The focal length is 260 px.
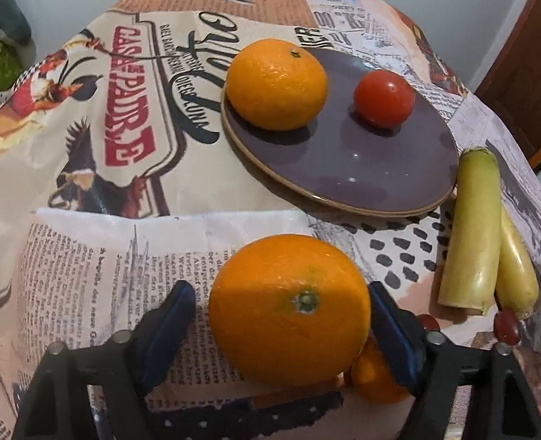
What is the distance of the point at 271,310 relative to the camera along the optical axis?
7.8 centimetres

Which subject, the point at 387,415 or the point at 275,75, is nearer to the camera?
the point at 387,415

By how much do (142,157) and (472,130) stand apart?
346 mm

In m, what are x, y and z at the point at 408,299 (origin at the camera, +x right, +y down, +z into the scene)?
(0.077, 0.044, 0.125)

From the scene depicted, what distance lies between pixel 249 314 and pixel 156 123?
0.149 meters

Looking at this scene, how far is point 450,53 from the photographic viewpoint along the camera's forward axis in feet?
3.973

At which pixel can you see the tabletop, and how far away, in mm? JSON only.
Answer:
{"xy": [82, 265], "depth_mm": 110}

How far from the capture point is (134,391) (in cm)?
4.9

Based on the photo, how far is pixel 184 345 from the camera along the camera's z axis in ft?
0.338

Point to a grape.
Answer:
[508,327]

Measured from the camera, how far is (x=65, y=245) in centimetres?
11.1

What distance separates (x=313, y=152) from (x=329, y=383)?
0.453 feet

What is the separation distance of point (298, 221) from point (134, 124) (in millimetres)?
136

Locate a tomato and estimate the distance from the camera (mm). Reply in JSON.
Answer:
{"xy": [384, 97], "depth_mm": 159}

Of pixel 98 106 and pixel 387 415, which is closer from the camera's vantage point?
pixel 387 415

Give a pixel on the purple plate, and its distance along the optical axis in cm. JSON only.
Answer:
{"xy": [364, 172], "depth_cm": 16.4}

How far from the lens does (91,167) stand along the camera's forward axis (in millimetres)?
132

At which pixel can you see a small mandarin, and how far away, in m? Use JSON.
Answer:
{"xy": [376, 378], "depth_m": 0.083}

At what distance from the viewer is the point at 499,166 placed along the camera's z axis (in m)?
0.209

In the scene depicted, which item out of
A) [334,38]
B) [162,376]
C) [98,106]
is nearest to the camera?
[162,376]

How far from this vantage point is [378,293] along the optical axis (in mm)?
95

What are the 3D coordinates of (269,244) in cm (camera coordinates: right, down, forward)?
(-0.1, 0.9, 9.5)

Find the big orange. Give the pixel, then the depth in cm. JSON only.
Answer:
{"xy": [289, 309], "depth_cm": 7.8}
